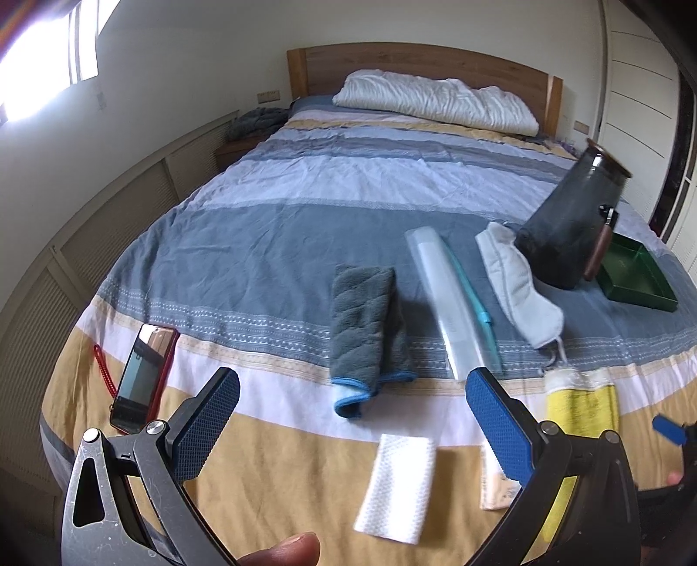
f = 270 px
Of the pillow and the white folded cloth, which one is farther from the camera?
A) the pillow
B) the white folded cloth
A
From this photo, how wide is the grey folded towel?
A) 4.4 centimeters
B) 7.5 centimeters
B
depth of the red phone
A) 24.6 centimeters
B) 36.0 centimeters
A
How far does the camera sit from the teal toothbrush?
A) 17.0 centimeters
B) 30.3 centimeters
B
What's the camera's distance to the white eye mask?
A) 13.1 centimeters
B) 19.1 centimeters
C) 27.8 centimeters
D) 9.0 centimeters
C
